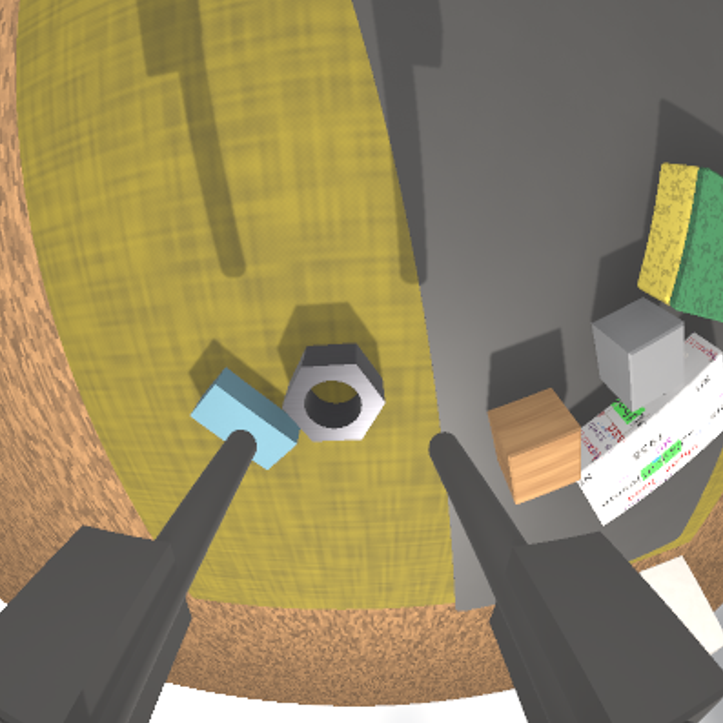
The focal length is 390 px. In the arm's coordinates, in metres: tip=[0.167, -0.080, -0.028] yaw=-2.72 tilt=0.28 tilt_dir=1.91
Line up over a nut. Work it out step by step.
Nut: pixel (334, 414)
Going straight down, the gripper lands at: (346, 374)
Error right in the image ≈ -0.005 m
Error up in the image ≈ -0.016 m
Image right, in the arm's axes = (cos(yaw), sin(yaw)) = (cos(-2.72), sin(-2.72)) = (-0.912, -0.409)
Image up, in the arm's axes = (-sin(yaw), cos(yaw)) = (0.409, -0.912)
Move = error right × image right + error up × image up = -0.005 × (-0.912, -0.409) + (-0.016) × (0.409, -0.912) = (-0.002, 0.017) m
Target = tip + move = (0.167, -0.080) + (-0.002, 0.017) = (0.165, -0.063) m
Length of the move = √((-0.002)² + 0.017²) = 0.017 m
Lined up to begin with (within 0.02 m)? 0.017 < 0.02, so yes
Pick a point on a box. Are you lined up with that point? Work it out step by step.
Box: pixel (654, 434)
Going straight down, the gripper lands at: (346, 374)
Error right in the image ≈ 0.169 m
Error up in the image ≈ -0.020 m
Image right, in the arm's axes = (cos(yaw), sin(yaw)) = (cos(-2.72), sin(-2.72)) = (-0.912, -0.409)
Image up, in the arm's axes = (-sin(yaw), cos(yaw)) = (0.409, -0.912)
Move = error right × image right + error up × image up = 0.169 × (-0.912, -0.409) + (-0.020) × (0.409, -0.912) = (-0.162, -0.051) m
Target = tip + move = (0.167, -0.080) + (-0.162, -0.051) = (0.005, -0.131) m
Length of the move = √((-0.162)² + (-0.051)²) = 0.170 m
Lined up (within 0.02 m)? 0.170 ≥ 0.02, so no
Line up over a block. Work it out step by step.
Block: pixel (248, 414)
Going straight down, the gripper lands at: (346, 374)
Error right in the image ≈ -0.044 m
Error up in the image ≈ -0.013 m
Image right, in the arm's axes = (cos(yaw), sin(yaw)) = (cos(-2.72), sin(-2.72)) = (-0.912, -0.409)
Image up, in the arm's axes = (-sin(yaw), cos(yaw)) = (0.409, -0.912)
Move = error right × image right + error up × image up = -0.044 × (-0.912, -0.409) + (-0.013) × (0.409, -0.912) = (0.035, 0.030) m
Target = tip + move = (0.167, -0.080) + (0.035, 0.030) = (0.202, -0.050) m
Length of the move = √(0.035² + 0.030²) = 0.046 m
Lined up to begin with (within 0.02 m)? 0.046 ≥ 0.02, so no
